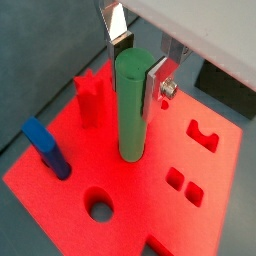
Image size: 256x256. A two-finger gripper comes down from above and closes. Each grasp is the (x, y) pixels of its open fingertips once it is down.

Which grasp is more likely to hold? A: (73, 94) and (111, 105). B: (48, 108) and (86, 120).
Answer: A

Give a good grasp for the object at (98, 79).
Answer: [[70, 109], [112, 99]]

